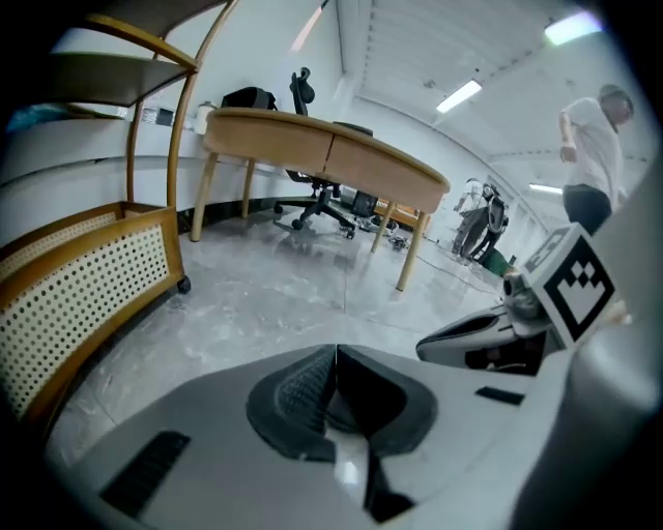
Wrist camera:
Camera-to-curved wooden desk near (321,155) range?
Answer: Its depth is about 392 millimetres.
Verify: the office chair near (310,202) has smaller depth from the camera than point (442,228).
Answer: Yes
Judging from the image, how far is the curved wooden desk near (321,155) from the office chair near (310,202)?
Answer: Estimated: 793 millimetres.
